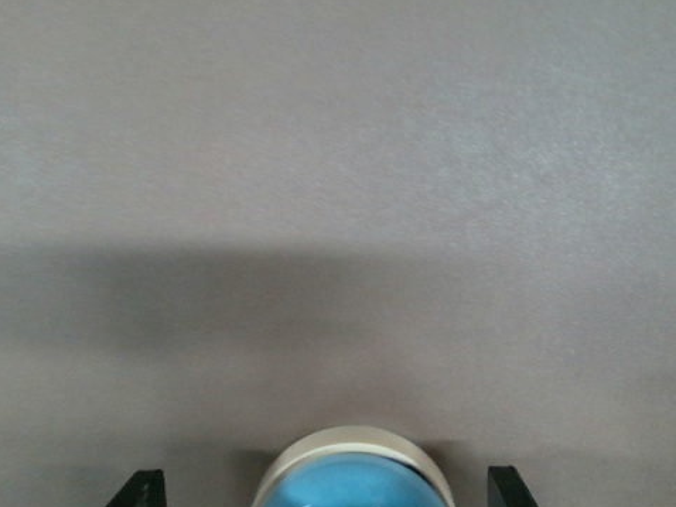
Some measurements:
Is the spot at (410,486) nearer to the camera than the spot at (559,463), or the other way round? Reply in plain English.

Weighing the spot at (559,463) against the spot at (410,486) for camera distance, the nearer is the spot at (410,486).

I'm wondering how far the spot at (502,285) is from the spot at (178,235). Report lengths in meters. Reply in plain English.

The estimated distance from the spot at (502,285) to the spot at (178,235) is 0.095 metres.

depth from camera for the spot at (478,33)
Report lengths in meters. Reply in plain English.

In camera coordinates, the spot at (478,33) has a depth of 0.153 metres.

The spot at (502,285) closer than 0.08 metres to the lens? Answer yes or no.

No.

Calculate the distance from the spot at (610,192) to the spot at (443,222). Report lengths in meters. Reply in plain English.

The vector from the spot at (610,192) to the spot at (443,222) has a length of 0.048 metres.

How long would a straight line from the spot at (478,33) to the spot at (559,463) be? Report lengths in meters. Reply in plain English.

The 3D distance between the spot at (478,33) and the spot at (559,463) comes to 0.127 metres.

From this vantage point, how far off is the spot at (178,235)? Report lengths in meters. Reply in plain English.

The spot at (178,235) has a depth from the camera of 0.162 metres.

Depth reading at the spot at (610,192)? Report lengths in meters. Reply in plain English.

In this image, the depth of the spot at (610,192) is roughly 0.153 metres.

